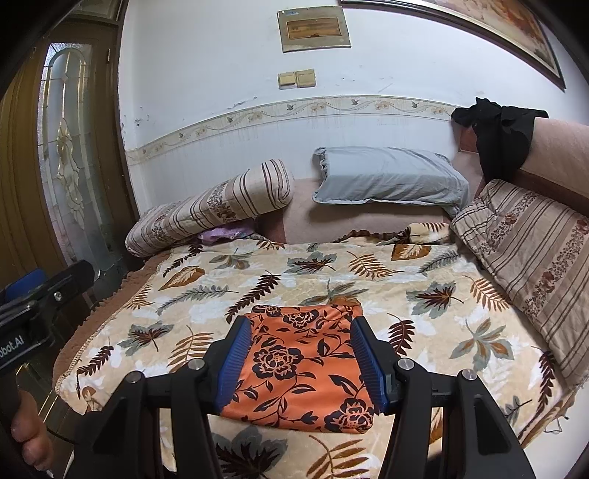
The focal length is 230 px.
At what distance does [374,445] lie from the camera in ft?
0.754

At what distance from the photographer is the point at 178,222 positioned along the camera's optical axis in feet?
2.397

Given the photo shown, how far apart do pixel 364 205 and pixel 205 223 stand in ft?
1.877

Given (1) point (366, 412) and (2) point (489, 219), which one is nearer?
(1) point (366, 412)

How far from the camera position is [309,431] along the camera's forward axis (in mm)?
265

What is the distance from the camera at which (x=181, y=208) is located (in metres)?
0.742

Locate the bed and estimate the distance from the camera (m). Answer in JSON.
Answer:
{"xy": [434, 313], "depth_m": 0.446}

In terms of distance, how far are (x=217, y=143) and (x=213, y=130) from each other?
8.0 centimetres

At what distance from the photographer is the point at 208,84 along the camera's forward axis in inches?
32.76

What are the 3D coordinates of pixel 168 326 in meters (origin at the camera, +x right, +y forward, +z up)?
(-0.326, 0.484, -0.166)

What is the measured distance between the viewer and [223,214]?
737 mm

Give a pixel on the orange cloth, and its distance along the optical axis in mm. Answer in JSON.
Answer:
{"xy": [298, 372], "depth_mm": 309}

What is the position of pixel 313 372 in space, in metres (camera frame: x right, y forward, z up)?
(0.022, 0.306, -0.167)

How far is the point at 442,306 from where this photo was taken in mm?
459

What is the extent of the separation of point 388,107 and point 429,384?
1141mm

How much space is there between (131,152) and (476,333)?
67.91 inches

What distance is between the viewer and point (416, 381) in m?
0.066

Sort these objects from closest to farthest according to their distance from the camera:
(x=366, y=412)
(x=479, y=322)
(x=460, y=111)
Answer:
(x=366, y=412)
(x=479, y=322)
(x=460, y=111)

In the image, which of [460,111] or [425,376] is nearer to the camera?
[425,376]
